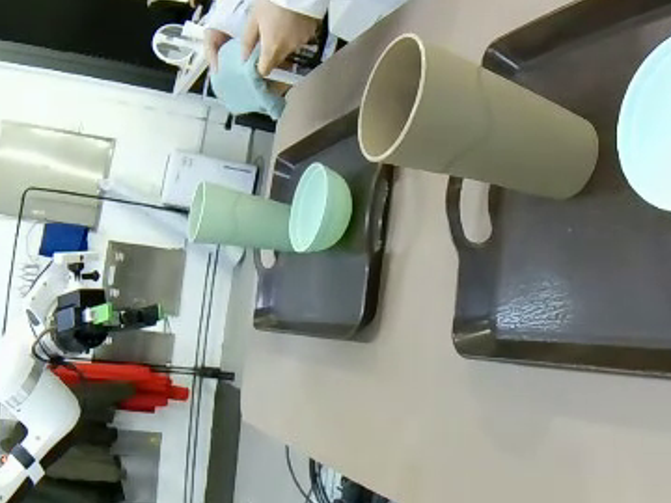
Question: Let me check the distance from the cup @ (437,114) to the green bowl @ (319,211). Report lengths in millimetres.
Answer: In the real scene, the cup @ (437,114) and the green bowl @ (319,211) are separated by 439 millimetres, point to point.

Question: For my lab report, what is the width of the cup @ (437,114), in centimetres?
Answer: The real width of the cup @ (437,114) is roughly 7.1 centimetres.

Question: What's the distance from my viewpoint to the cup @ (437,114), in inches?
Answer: The cup @ (437,114) lies at roughly 15.4 inches from the camera.

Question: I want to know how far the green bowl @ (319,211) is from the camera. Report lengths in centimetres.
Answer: The z-distance from the camera to the green bowl @ (319,211) is 80.6 centimetres.

